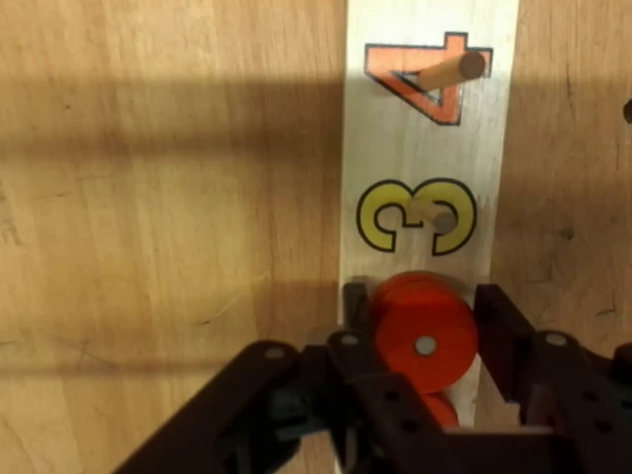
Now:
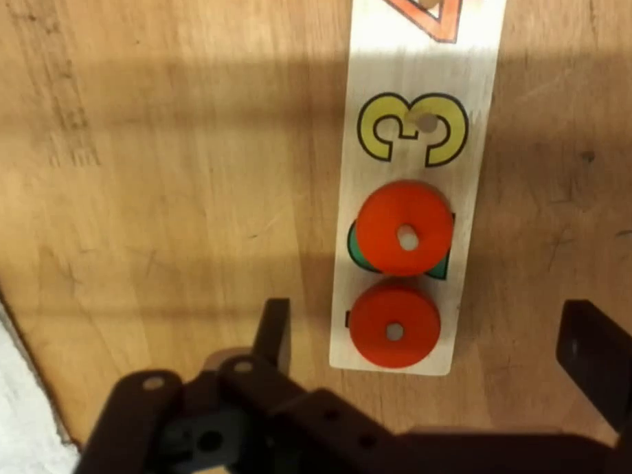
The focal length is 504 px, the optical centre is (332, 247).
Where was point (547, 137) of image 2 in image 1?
[526, 214]
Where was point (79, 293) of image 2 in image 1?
out of view
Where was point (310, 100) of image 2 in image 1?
[271, 174]
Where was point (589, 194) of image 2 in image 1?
[569, 273]
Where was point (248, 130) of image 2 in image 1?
[199, 206]
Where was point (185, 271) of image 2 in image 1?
[123, 363]
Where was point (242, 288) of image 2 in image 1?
[192, 382]
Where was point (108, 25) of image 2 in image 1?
[32, 86]
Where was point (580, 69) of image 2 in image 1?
[558, 146]
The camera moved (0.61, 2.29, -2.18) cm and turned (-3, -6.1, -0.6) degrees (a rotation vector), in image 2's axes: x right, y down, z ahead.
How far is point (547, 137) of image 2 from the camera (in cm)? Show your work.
Same point in image 1: (526, 214)
Lens distortion: small
Without the rotation = (526, 214) rotated by (3, 6.1, 0.6) degrees = (592, 188)
Disparity in y = 188 - 137 = 51 px
Pixels from centre = 188 - 247 = -59 px
Depth = (focal length * move down - pixels from centre * move ahead) / disparity = (504 * 2.29 - (-59) * (-2.18)) / 51 = (1154.16 - 128.62) / 51 = 1025.54 / 51 = 20.1 cm
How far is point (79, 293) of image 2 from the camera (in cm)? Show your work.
Same point in image 1: out of view, so can't triangulate
Depth by eye ~ 22.8 cm
